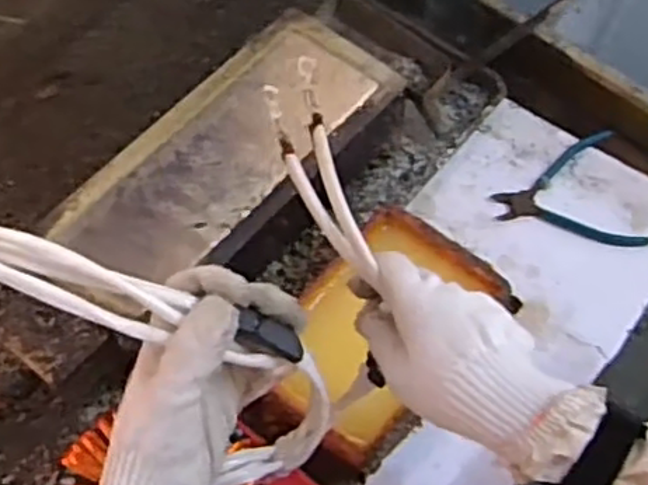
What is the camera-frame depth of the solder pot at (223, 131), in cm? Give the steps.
Edges: (100, 261), (356, 44)
Actual size across the view ≈ 30.0 cm
Size in pixels = √((356 − 100)² + (261 − 44)²) = 336 px
Focal length ≈ 830 px
Depth = focal length × actual size ÷ size in pixels = 830 × 30.0 ÷ 336 = 74.1 cm
